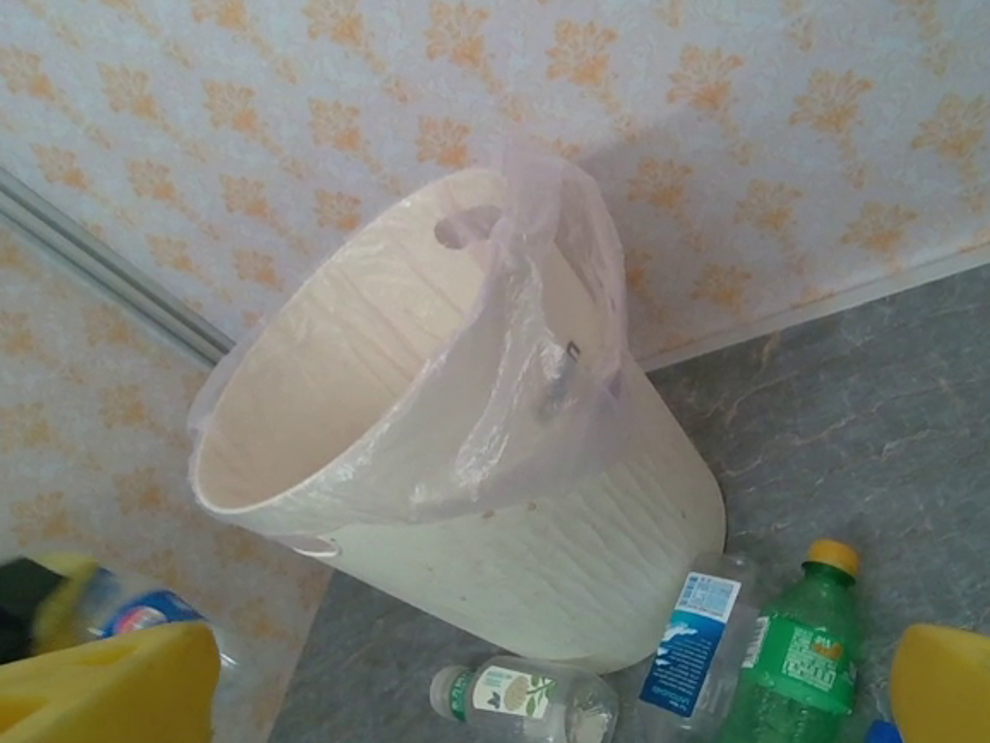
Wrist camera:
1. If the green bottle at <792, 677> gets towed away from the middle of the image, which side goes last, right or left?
left
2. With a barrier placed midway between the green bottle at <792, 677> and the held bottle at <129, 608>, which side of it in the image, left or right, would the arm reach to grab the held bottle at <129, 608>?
left
